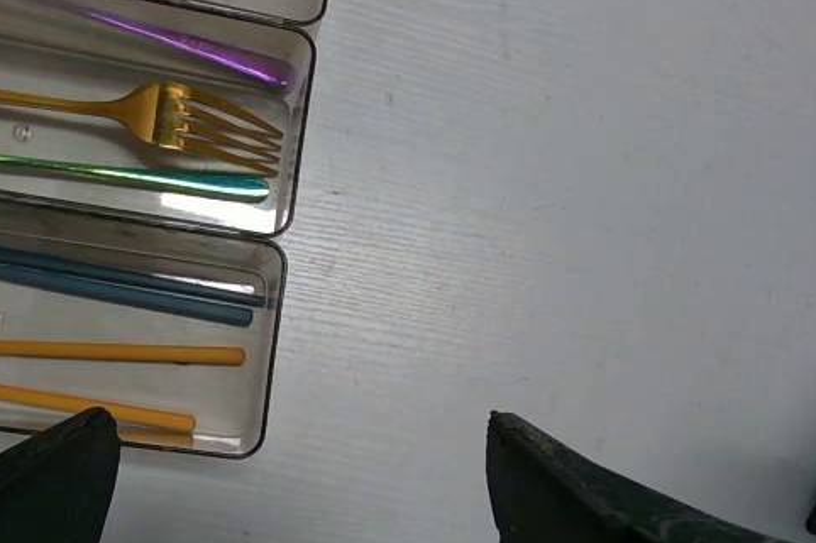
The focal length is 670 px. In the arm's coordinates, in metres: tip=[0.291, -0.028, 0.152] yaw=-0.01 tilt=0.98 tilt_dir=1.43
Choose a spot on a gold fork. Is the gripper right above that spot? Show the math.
Gold fork: pixel (175, 117)
Going straight down, the gripper lands at: (248, 414)
Error right in the picture ≈ -0.033 m
Error up in the picture ≈ 0.122 m
Picture right, in the arm's axes = (cos(yaw), sin(yaw)) = (cos(-0.01), sin(-0.01)) = (1.000, -0.010)
Picture up, in the arm's axes = (-sin(yaw), cos(yaw)) = (0.010, 1.000)
Move = error right × picture right + error up × picture up = -0.033 × (1.000, -0.010) + 0.122 × (0.010, 1.000) = (-0.032, 0.122) m
Goal = tip + move = (0.291, -0.028) + (-0.032, 0.122) = (0.259, 0.094) m
Length of the move = √((-0.032)² + 0.122²) = 0.126 m
Lined up (within 0.02 m)? 0.126 ≥ 0.02, so no
